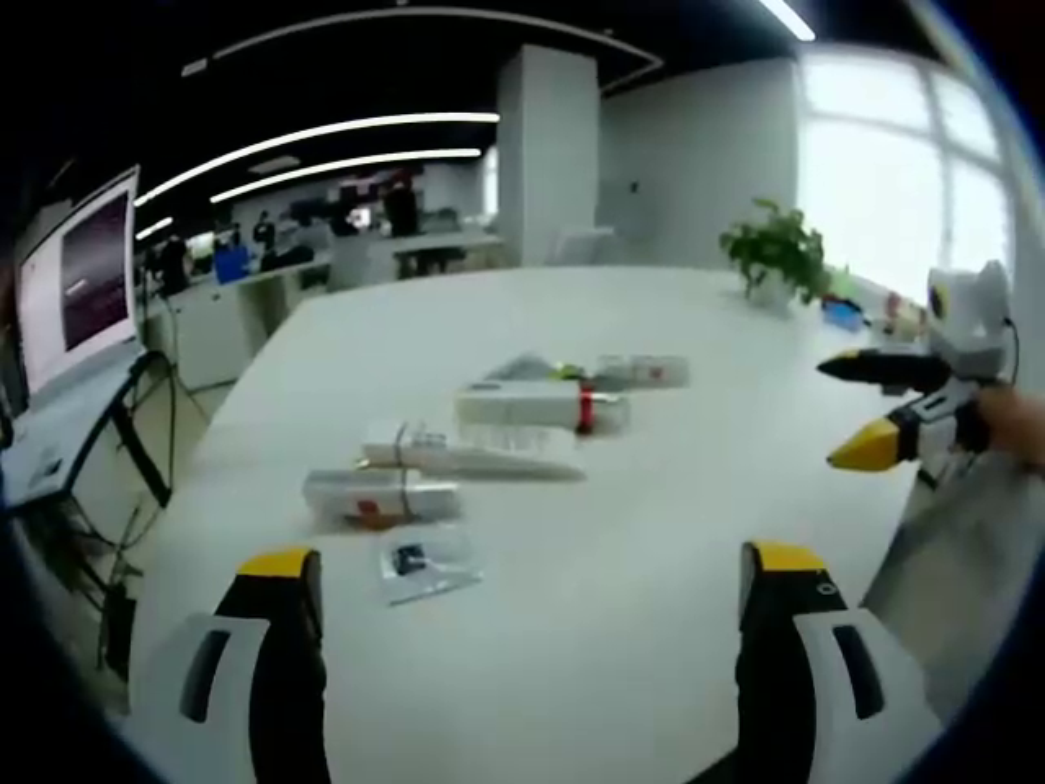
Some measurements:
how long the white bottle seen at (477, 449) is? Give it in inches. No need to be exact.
I'd guess 7 inches.
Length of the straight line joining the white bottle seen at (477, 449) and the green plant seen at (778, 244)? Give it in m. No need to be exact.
roughly 0.99 meters
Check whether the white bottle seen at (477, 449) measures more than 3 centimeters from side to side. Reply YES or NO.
YES
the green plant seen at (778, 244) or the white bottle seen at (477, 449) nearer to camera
The white bottle is the nearer one.
